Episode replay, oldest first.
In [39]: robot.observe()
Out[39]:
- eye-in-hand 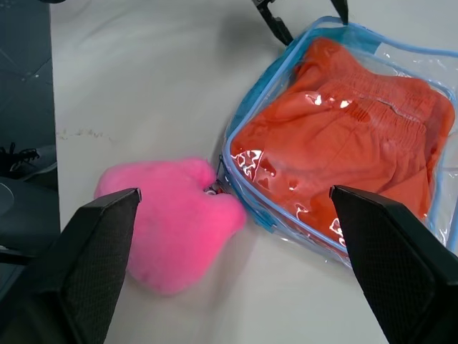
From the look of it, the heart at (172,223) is one hundred seventy millimetres from the camera.
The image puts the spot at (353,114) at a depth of two hundred fifty millimetres.
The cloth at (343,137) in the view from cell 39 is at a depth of two hundred thirty-seven millimetres.
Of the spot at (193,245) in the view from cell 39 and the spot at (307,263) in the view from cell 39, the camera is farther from the spot at (307,263) in the view from cell 39.
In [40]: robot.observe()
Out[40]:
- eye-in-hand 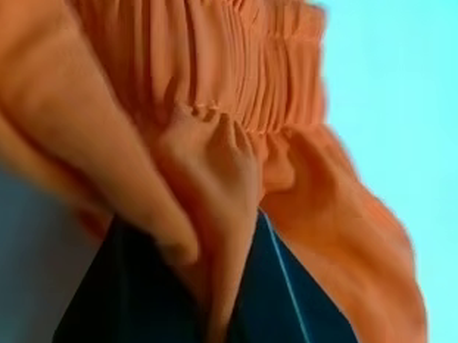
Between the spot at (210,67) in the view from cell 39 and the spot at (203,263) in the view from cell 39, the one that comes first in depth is the spot at (203,263) in the view from cell 39.
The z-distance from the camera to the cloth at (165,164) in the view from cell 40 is seventy millimetres.
